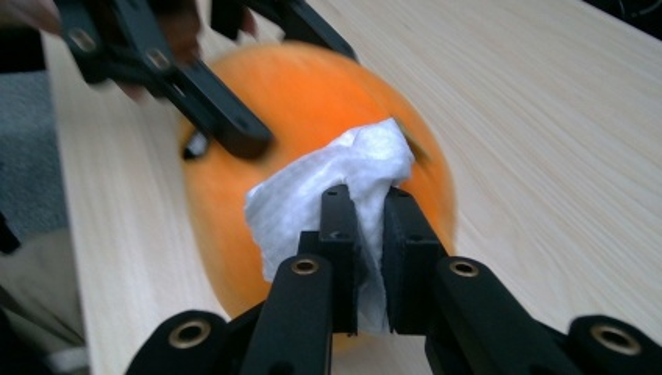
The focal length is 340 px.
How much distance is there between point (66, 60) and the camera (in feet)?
1.019

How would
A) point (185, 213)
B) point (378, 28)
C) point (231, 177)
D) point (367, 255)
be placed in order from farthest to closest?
point (378, 28) > point (185, 213) > point (231, 177) > point (367, 255)

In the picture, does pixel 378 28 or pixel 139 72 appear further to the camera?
pixel 378 28

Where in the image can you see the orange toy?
(313, 100)

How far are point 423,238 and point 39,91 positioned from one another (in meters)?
1.652

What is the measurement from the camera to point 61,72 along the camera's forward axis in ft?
0.984

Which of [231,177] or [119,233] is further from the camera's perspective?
[119,233]

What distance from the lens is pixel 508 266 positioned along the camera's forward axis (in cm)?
21.0

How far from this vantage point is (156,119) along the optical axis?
27.1cm

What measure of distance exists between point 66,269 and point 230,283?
23.9 centimetres

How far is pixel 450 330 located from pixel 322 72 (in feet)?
0.314

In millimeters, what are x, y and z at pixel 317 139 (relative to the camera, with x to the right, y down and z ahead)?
(-4, -16, 112)

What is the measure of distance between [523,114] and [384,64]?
134 millimetres

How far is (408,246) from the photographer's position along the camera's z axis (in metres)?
0.071

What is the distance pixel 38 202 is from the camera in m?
0.978

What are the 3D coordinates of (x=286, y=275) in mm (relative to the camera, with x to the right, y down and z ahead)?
(-8, 17, 64)

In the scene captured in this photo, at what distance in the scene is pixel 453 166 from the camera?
256 mm

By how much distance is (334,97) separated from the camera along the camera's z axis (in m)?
0.119
